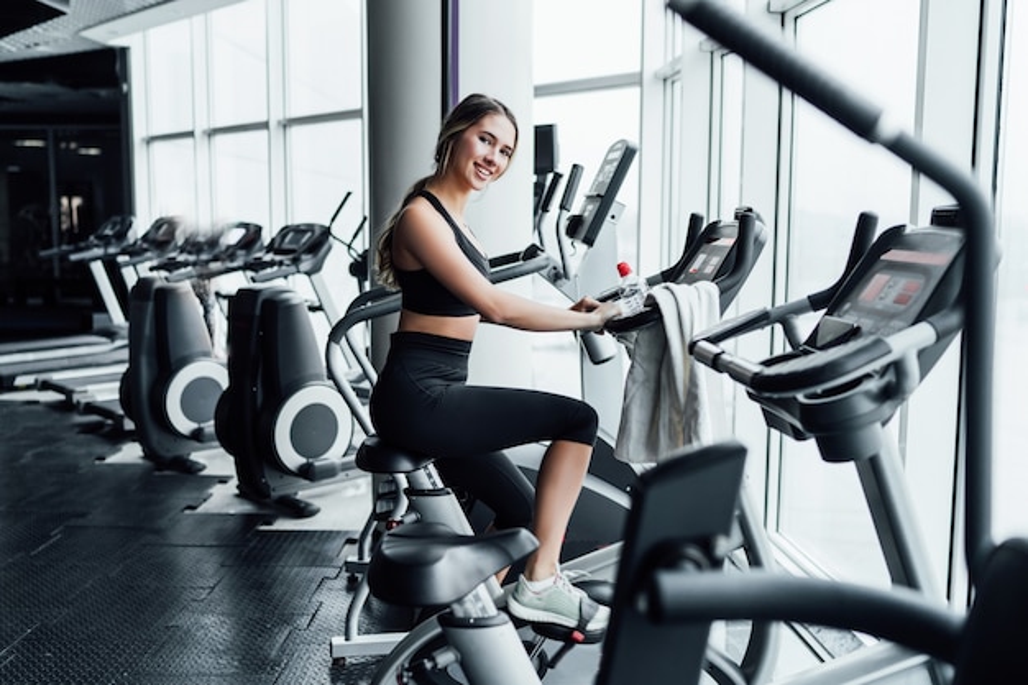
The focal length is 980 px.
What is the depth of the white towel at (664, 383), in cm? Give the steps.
Edges: (661, 284), (671, 456)
Physical size ~ 30.9 cm
Size in the image = sqrt((671 - 661)**2 + (456 - 284)**2) = 172 px
Depth = focal length * physical size / size in the image = 980 * 30.9 / 172 = 176.1 cm
